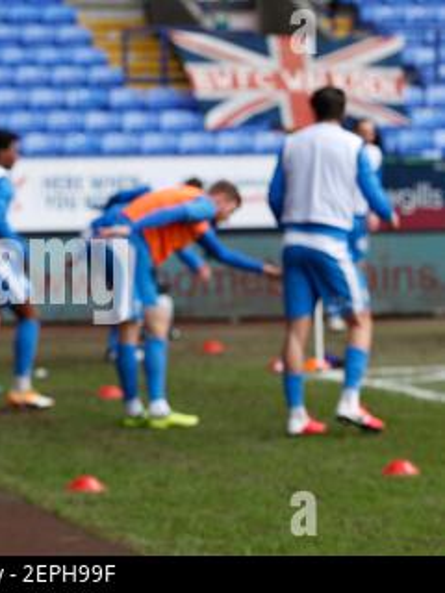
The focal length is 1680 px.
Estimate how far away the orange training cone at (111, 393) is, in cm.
1203.5
